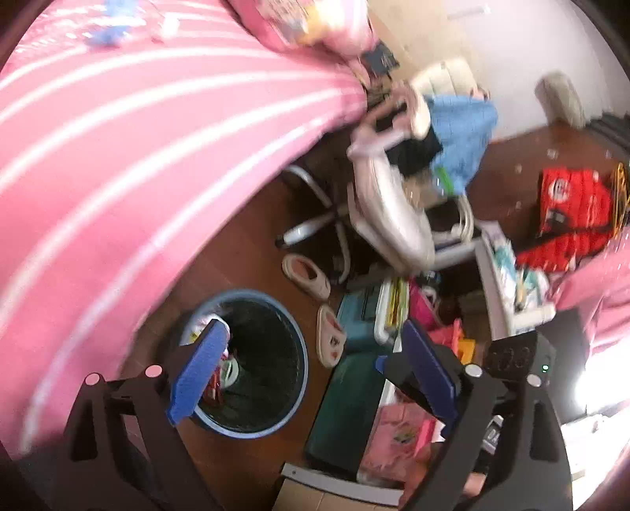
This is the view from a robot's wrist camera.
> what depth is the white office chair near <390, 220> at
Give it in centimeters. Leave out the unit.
67.0
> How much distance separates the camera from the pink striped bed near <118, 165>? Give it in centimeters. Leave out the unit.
13.3
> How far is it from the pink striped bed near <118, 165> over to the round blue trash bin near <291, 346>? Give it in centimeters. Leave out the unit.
45.5
